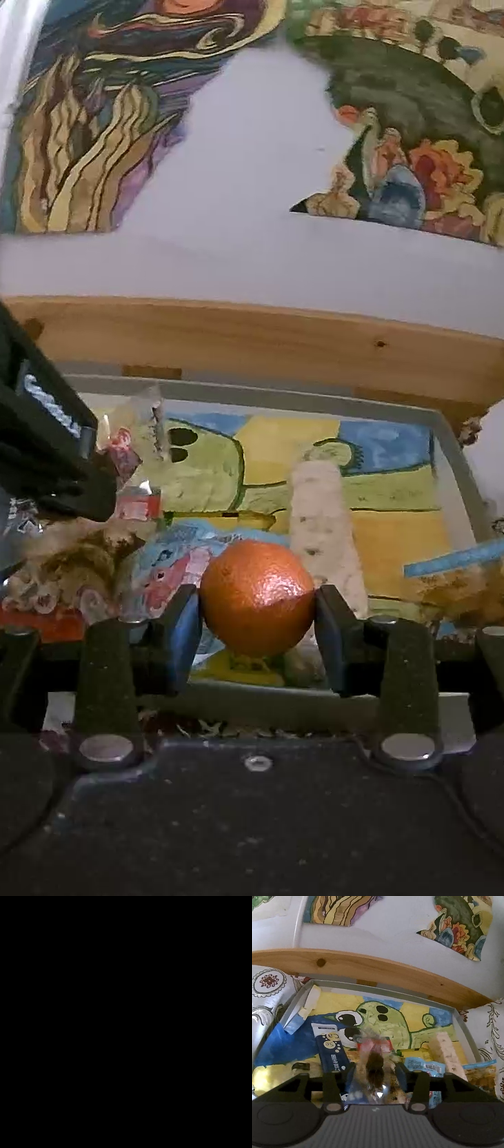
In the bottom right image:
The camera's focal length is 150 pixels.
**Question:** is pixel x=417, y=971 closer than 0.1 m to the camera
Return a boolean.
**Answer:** false

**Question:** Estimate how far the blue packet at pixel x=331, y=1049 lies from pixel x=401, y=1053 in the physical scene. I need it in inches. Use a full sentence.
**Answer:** The segment joining pixel x=401, y=1053 and the blue packet at pixel x=331, y=1049 has a length of 4.1 in.

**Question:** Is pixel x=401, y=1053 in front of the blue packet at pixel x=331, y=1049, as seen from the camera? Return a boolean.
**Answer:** false

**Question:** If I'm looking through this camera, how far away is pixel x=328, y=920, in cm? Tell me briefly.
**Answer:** Along the camera's viewing axis, pixel x=328, y=920 is 27.0 cm out.

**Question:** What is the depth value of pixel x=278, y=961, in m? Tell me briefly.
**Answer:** From the lens, pixel x=278, y=961 is about 0.242 m away.

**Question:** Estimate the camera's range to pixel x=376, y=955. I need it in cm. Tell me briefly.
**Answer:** The camera sees pixel x=376, y=955 at a depth of 34.0 cm.

